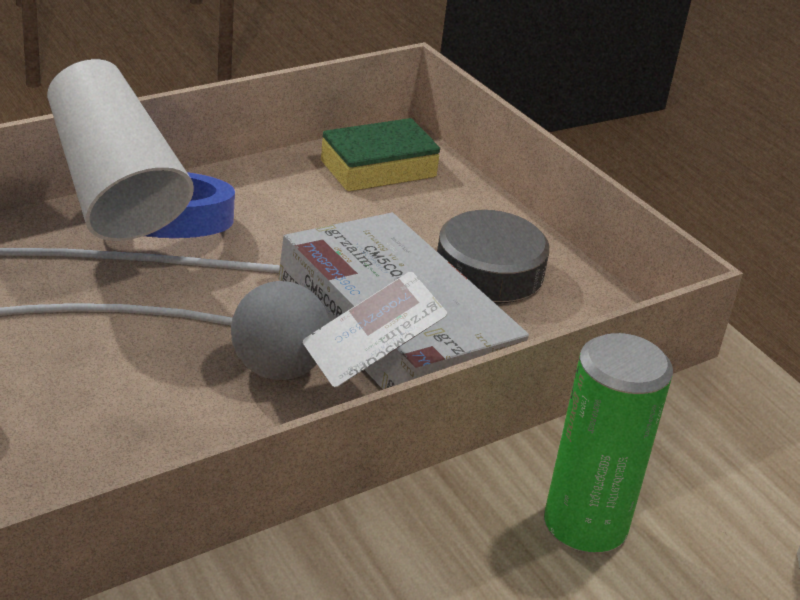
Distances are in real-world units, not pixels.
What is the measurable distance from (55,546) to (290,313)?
234mm

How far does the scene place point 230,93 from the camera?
3.710 ft

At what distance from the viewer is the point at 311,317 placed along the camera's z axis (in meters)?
0.902

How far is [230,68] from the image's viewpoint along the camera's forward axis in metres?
2.799

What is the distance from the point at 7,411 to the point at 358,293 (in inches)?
9.69

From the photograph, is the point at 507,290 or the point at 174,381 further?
the point at 507,290

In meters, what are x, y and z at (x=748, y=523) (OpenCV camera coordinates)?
(0.221, 0.142, 0.871)

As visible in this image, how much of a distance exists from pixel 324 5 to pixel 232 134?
2086mm

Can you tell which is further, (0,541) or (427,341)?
(427,341)

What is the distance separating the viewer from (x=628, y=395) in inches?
29.85

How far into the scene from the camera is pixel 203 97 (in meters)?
1.118

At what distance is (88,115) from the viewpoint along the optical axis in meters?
0.954

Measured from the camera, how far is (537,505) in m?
0.864

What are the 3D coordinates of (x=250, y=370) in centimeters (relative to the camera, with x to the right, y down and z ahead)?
(-10.2, 4.8, 93.9)

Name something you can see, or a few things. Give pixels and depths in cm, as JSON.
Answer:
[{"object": "sponge", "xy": [379, 154], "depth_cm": 114.1}, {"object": "can", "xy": [606, 441], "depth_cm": 77.9}]

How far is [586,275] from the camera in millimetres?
1079

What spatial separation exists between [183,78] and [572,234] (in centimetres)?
183.1
